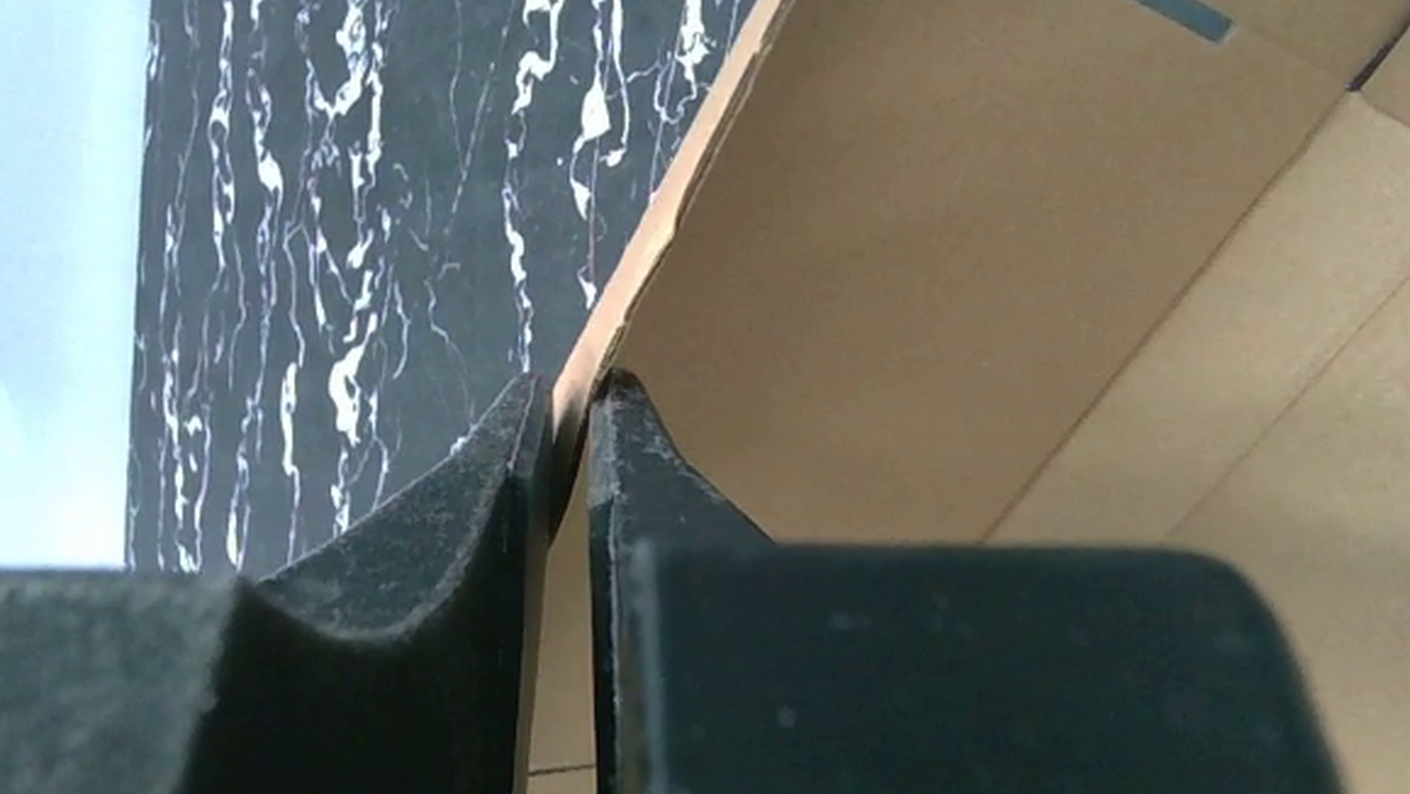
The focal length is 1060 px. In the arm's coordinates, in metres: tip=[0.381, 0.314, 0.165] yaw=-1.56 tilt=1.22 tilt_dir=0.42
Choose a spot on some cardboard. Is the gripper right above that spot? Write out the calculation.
Cardboard: at (1072, 286)
Spot straight below the gripper: (726, 404)
Gap right in the image: about 0.027 m
Gap up in the image: about 0.023 m
Image right, in the arm's axes = (cos(yaw), sin(yaw)) = (cos(-1.56), sin(-1.56)) = (0.011, -1.000)
Image up, in the arm's axes = (-sin(yaw), cos(yaw)) = (1.000, 0.011)
Move = gap right * image right + gap up * image up = 0.027 * (0.011, -1.000) + 0.023 * (1.000, 0.011) = (0.023, -0.027) m
Target = tip + move = (0.381, 0.314) + (0.023, -0.027) = (0.404, 0.287) m
Length of the move = sqrt(0.023^2 + (-0.027)^2) = 0.035 m
Lined up (within 0.02 m)? 0.035 >= 0.02, so no
